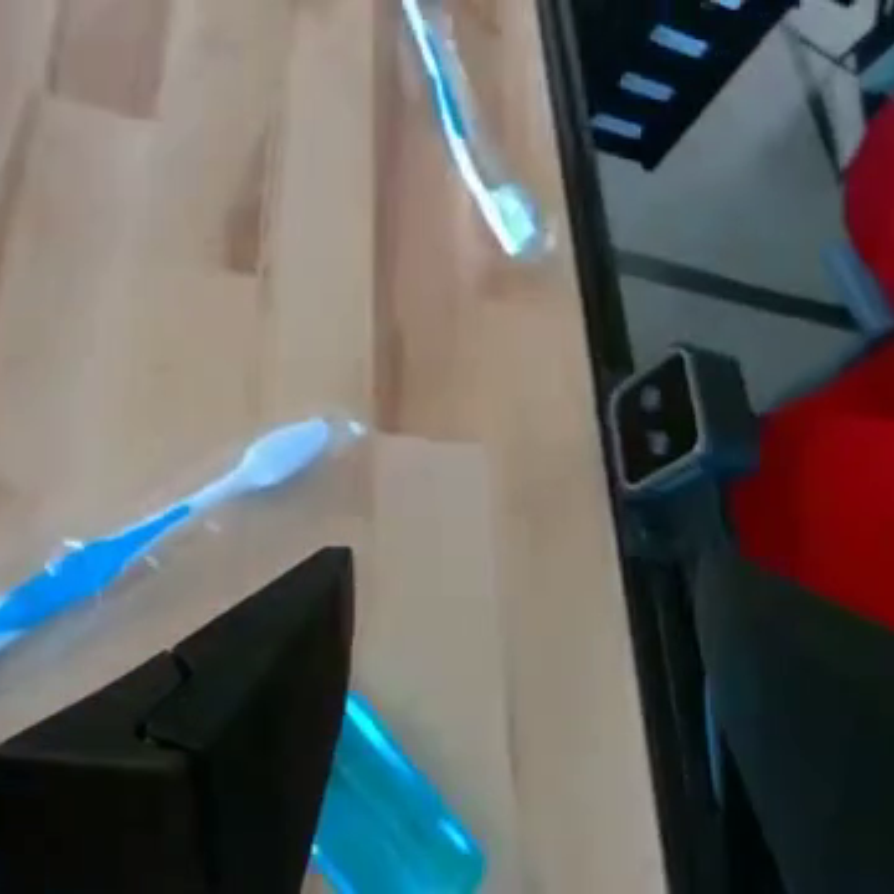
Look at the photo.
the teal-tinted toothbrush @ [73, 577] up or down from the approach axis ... down
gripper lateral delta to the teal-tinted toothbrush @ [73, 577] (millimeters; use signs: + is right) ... -110
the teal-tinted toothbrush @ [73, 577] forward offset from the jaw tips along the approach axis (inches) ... 3.6
